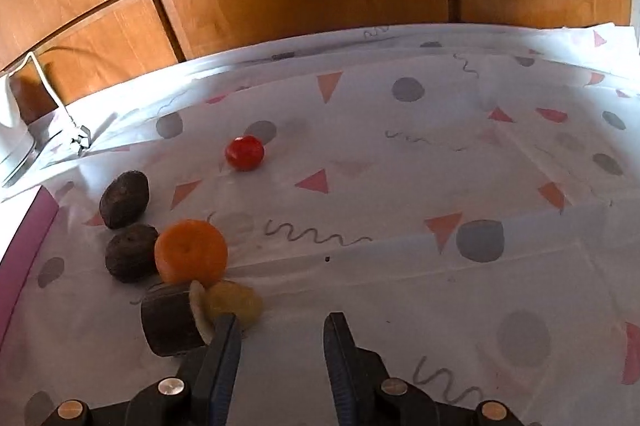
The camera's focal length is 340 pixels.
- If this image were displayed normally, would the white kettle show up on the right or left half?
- Left
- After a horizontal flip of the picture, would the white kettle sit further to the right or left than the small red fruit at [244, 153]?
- Right
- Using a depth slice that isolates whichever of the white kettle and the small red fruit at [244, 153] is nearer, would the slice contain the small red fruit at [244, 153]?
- Yes
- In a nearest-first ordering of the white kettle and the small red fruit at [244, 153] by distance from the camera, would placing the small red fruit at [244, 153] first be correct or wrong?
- Correct
